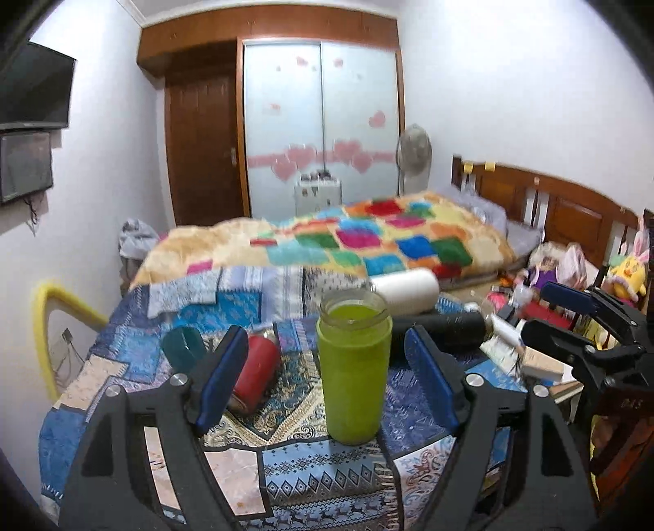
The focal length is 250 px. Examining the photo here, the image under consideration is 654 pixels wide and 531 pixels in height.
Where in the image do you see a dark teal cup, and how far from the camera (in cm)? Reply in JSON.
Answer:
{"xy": [182, 347], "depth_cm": 30.5}

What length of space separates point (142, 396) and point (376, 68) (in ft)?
8.709

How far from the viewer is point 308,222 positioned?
3.546ft

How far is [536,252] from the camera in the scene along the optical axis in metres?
0.902

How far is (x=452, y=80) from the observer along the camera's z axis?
4.341 feet

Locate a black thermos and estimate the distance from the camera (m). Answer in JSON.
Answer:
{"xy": [440, 329], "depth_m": 0.333}

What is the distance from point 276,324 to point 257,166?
1.889 meters

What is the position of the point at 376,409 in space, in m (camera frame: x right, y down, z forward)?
(0.047, 0.142, 0.211)

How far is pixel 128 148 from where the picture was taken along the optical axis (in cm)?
145.4

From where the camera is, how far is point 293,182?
2.140m

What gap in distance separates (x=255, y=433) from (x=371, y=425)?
0.142 meters

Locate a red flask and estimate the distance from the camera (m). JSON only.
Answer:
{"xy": [256, 374], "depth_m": 0.286}

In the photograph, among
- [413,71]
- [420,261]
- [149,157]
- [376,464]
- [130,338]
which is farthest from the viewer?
[149,157]

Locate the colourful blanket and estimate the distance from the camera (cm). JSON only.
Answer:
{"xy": [368, 241], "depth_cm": 91.8}

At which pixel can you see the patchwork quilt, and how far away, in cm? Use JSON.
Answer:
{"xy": [327, 474], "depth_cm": 18.8}

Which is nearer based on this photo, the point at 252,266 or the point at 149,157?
the point at 252,266

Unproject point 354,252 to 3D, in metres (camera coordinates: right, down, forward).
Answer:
(0.091, -0.038, 0.842)

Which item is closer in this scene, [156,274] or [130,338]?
[130,338]

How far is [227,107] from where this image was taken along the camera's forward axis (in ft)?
7.076

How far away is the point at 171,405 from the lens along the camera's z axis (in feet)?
0.205

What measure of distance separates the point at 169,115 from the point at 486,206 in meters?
3.044

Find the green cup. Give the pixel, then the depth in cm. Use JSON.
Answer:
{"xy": [354, 372], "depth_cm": 18.0}

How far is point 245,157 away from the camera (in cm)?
192.6
